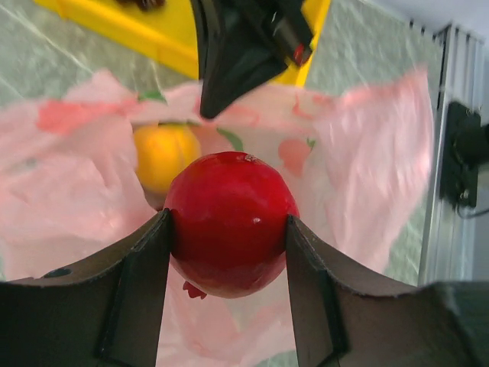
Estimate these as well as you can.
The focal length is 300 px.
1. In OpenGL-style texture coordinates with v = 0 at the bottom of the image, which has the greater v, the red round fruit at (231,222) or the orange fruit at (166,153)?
the orange fruit
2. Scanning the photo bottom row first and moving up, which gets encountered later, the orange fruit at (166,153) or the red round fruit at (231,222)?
the orange fruit
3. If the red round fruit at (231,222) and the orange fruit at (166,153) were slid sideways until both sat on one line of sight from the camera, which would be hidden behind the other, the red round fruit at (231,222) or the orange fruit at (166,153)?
the orange fruit
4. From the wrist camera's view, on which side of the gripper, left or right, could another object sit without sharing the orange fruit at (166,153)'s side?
right
